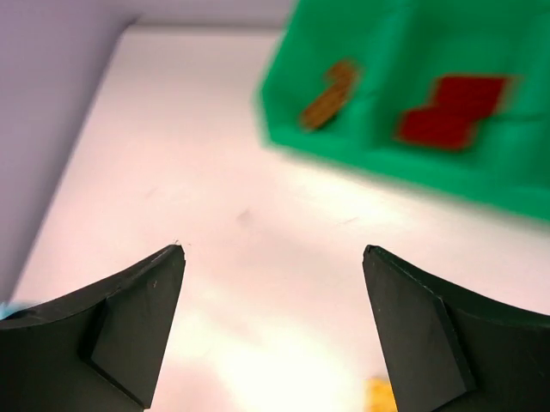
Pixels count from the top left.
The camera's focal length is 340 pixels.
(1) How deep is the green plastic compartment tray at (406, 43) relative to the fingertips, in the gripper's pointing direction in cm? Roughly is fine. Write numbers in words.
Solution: twenty-six centimetres
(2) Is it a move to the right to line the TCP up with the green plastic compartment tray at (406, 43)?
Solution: yes
